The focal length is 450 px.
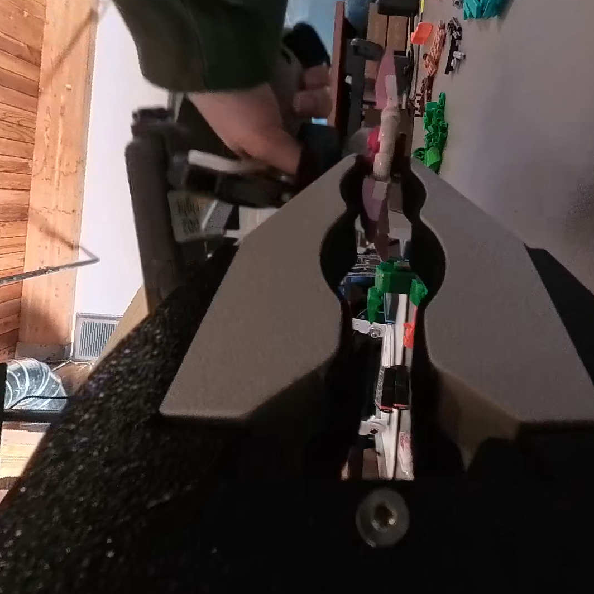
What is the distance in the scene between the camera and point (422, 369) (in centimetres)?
7.4

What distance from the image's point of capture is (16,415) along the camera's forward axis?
0.840 m

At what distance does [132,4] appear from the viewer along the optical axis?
0.190 meters

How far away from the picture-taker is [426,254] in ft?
0.316

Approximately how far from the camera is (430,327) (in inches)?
3.02

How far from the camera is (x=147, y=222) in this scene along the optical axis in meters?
0.274

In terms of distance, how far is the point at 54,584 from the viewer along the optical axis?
60 millimetres

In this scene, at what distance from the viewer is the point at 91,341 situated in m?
4.394

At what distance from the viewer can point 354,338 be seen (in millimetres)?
668
